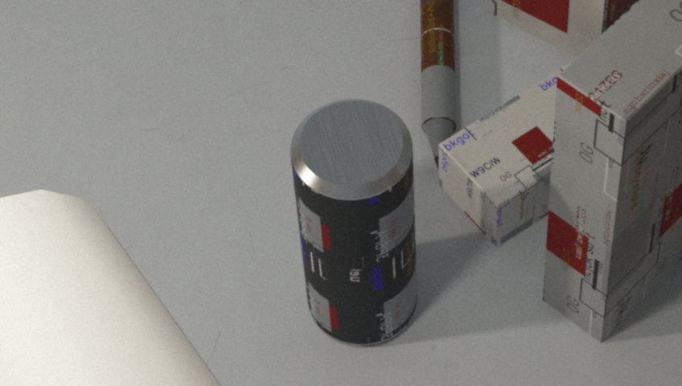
(1) Give an estimate of the distance between the can at (356,219) and pixel (410,340). Answer in a sentence.
Solution: It's about 11.6 cm.
(2) Give an estimate of the distance between pixel (663,176) and pixel (574,244). Answer in a sentence.
Solution: It's about 5.4 cm.
(3) Give an estimate of the distance between pixel (411,149) and pixel (88,365). Answer in a sentence.
Solution: It's about 32.7 cm.
